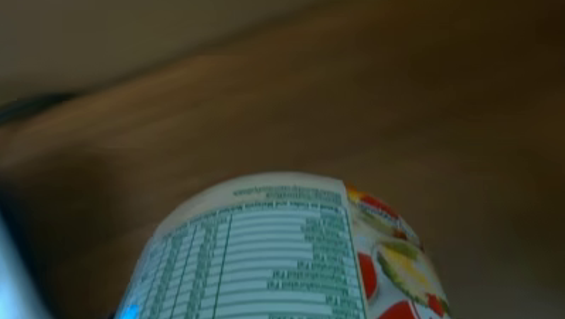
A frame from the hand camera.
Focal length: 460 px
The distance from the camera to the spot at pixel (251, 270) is 7 cm.
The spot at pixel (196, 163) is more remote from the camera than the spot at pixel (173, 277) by 21 cm.
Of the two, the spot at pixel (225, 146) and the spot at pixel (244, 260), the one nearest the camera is the spot at pixel (244, 260).
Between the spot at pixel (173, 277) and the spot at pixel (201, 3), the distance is 24 cm.
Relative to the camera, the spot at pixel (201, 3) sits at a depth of 28 cm.
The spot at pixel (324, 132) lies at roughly 30 cm from the camera.
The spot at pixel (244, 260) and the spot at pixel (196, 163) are 22 cm apart.
